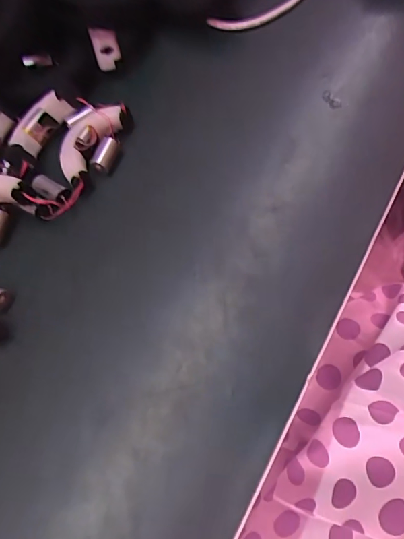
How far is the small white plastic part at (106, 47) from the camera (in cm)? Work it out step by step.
Edge pixels: (97, 28), (110, 71)
Real span ≈ 2.9 cm
Span in the image = sqrt((110 - 97)^2 + (71 - 28)^2) = 45 px
Focal length ≈ 430 px
Depth = focal length * real span / span in the image = 430 * 2.9 / 45 = 27.7 cm
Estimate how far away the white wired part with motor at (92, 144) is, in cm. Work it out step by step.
Edge pixels: (124, 104), (69, 183)
Real span ≈ 5.7 cm
Span in the image = sqrt((124 - 69)^2 + (183 - 104)^2) = 96 px
Depth = focal length * real span / span in the image = 430 * 5.7 / 96 = 25.5 cm
